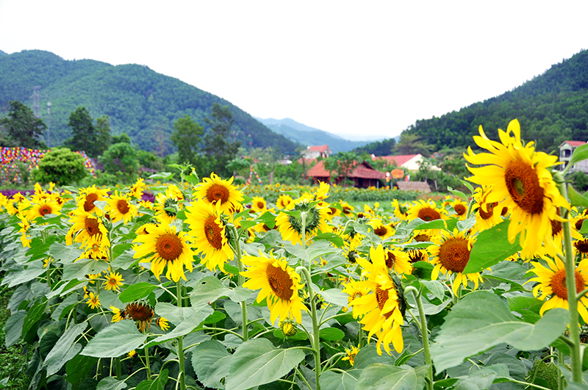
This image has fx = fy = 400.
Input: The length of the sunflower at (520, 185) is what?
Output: I'd say 219 millimetres.
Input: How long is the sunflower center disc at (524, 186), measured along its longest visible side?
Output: Maybe 90 millimetres.
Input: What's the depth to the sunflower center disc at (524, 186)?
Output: That's 640 millimetres.
